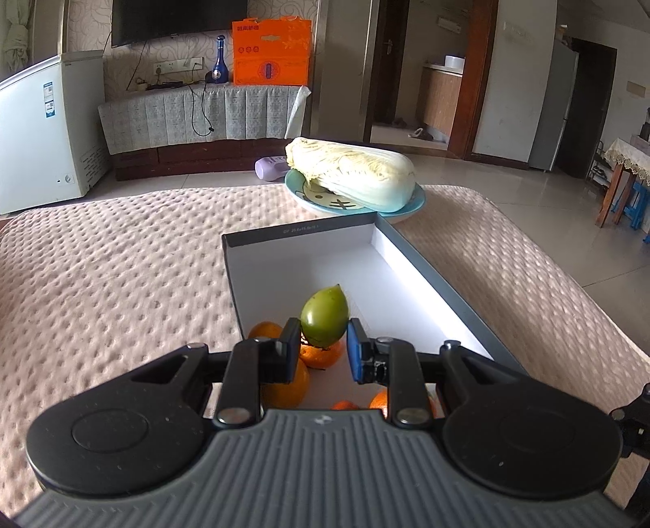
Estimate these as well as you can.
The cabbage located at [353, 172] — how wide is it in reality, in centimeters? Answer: 7.4 cm
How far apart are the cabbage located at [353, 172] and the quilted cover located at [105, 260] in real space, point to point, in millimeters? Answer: 336 mm
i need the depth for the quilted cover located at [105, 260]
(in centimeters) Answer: 29.6 cm
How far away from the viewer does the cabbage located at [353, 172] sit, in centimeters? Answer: 39.0 cm
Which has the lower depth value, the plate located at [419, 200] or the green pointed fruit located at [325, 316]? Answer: the green pointed fruit
